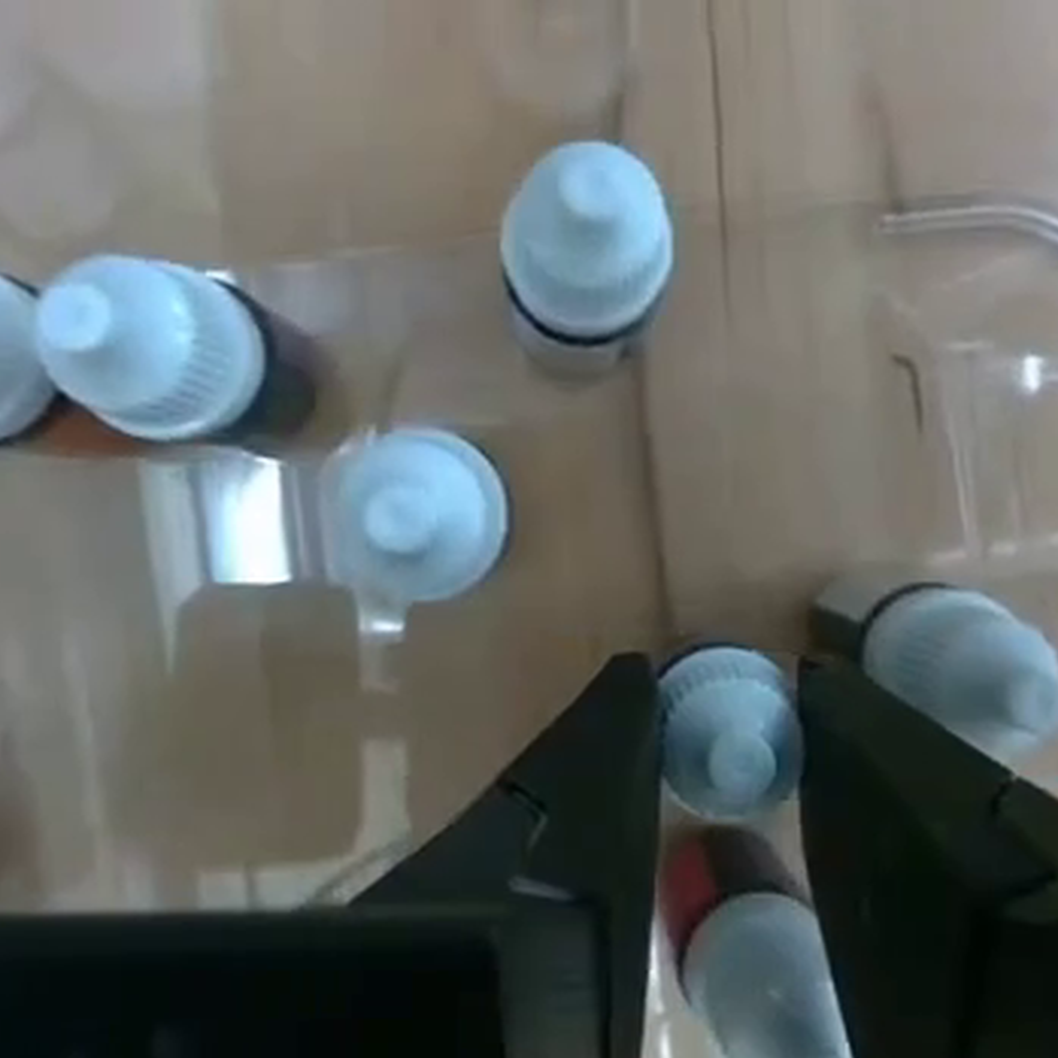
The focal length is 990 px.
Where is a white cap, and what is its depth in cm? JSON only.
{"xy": [147, 331], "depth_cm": 8.9}
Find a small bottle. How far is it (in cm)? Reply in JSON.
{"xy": [583, 225], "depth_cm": 9.2}
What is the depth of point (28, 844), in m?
0.132
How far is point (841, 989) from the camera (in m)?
0.088
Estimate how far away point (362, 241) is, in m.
0.135
